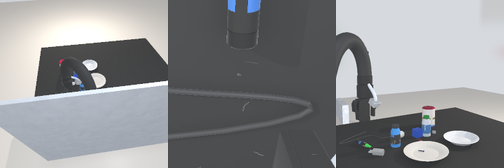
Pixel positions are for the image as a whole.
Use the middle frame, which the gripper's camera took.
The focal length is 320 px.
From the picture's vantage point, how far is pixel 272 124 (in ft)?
0.788

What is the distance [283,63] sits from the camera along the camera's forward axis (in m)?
0.219

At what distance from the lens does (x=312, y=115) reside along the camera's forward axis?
247 mm

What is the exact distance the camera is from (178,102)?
0.221m
